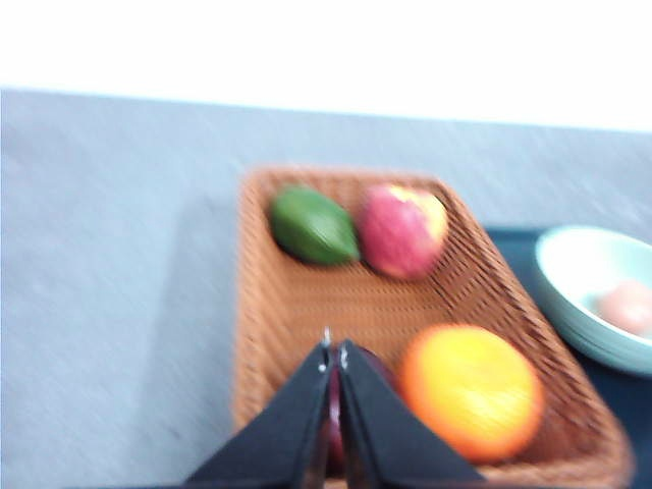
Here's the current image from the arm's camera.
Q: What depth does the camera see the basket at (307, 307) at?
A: ~14.2 inches
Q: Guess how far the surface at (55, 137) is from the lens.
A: ~21.4 inches
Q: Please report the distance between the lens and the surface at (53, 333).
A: ~12.7 inches
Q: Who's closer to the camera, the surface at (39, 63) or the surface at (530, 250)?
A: the surface at (530, 250)
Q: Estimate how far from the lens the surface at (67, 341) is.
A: ~12.6 inches
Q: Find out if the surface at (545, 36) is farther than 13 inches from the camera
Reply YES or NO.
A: YES
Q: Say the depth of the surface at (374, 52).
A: ~26.7 inches
